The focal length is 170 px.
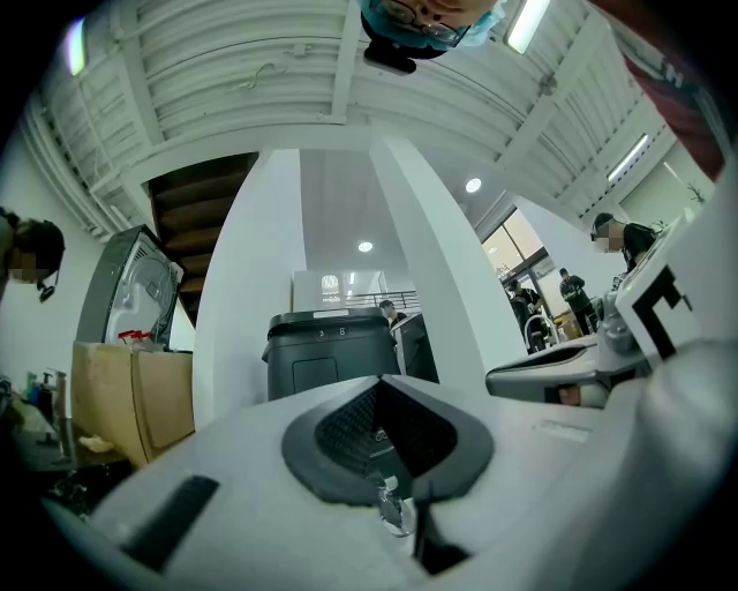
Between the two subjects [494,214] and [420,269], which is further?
[494,214]

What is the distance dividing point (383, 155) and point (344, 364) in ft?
3.455

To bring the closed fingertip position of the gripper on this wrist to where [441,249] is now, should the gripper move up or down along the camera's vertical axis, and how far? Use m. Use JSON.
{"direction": "up", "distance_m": 0.190}

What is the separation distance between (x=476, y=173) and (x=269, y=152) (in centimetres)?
204.8

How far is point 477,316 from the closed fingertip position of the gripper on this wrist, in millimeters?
434

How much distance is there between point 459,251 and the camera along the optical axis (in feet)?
1.752

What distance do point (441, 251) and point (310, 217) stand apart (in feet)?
13.483

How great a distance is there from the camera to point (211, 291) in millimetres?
517

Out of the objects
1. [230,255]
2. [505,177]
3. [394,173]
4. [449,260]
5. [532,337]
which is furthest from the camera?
[505,177]

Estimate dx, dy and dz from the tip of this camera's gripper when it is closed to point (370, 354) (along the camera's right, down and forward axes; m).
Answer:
(-0.020, 0.183, 0.539)

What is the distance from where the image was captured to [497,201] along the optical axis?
3.984 meters

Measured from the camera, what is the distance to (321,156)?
8.900ft

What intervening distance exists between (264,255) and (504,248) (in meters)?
5.931

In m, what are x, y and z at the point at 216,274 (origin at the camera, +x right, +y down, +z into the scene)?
(-0.619, -0.077, 0.548)

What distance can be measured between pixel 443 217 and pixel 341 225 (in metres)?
4.143

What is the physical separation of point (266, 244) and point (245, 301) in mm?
575

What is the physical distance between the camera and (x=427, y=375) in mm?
846

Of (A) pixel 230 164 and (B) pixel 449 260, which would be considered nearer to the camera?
(B) pixel 449 260

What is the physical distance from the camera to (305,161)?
8.855ft

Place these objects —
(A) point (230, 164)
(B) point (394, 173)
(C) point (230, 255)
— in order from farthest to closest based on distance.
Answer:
(A) point (230, 164)
(B) point (394, 173)
(C) point (230, 255)

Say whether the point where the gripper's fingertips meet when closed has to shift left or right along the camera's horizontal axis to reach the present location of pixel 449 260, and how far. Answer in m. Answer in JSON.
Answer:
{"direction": "right", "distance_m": 0.222}

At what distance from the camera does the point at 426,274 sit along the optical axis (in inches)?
23.89

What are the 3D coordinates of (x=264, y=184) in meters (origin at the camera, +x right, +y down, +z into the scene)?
(-0.813, -0.818, 1.052)

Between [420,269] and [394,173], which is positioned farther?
[394,173]

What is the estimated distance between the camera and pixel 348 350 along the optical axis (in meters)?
0.631

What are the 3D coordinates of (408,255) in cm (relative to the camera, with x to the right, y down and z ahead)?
(14.7, -16.0, 71.7)

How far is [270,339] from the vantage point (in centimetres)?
60.4
